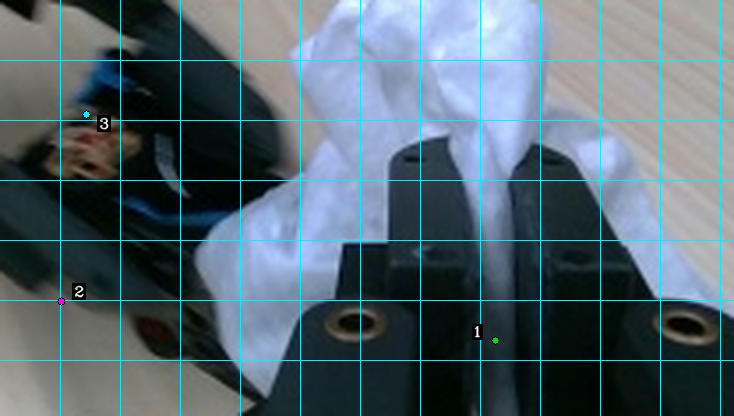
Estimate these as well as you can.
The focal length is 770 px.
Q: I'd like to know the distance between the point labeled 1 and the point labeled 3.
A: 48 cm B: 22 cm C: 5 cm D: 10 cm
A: D
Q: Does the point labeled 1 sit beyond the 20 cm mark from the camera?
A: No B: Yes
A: A
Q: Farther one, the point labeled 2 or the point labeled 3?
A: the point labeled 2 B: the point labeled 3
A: A
